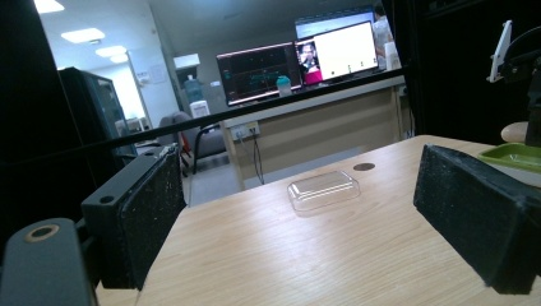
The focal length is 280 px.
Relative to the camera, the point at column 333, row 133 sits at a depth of 1.6 metres.
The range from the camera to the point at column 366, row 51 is 1.9 metres.
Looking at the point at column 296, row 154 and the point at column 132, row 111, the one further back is the point at column 132, row 111.
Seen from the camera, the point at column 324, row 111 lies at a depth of 1.6 metres.
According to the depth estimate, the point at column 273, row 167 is 1.6 metres from the camera.
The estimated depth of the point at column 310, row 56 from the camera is 1.9 metres.
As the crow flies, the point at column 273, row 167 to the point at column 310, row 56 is 0.9 metres.
